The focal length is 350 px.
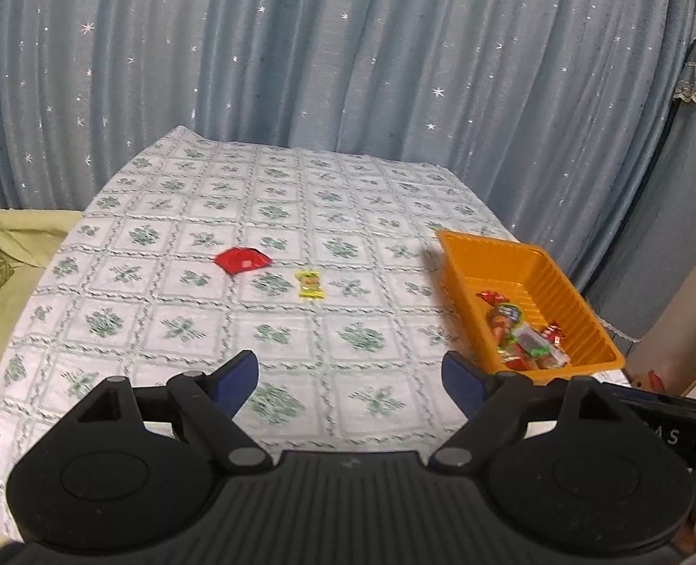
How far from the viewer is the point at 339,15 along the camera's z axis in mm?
648

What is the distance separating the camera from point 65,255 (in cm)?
38.6

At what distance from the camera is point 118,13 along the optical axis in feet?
1.760

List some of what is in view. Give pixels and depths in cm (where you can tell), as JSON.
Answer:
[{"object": "table", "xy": [170, 330], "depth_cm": 34.8}, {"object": "red snack packet", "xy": [241, 259], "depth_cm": 44.4}, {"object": "small yellow wrapped candy", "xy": [309, 282], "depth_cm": 44.7}, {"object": "orange tray", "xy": [463, 274]}]

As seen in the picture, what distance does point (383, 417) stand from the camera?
0.324 m

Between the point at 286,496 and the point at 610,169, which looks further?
the point at 610,169

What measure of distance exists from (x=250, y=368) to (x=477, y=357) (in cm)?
32.8

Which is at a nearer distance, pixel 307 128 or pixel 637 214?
pixel 307 128

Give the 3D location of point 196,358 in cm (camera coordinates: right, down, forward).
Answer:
(-15.3, 7.8, 33.1)

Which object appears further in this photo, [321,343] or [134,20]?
[134,20]

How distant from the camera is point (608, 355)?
14.28 inches

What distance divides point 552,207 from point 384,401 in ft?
4.161

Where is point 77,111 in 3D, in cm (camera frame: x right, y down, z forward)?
(-72.5, -44.7, 64.8)

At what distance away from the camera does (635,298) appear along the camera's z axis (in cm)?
107.0

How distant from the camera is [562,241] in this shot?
129.2 centimetres

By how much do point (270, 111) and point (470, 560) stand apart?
98.7 cm

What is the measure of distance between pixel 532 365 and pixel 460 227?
352 mm

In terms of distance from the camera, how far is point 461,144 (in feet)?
3.277
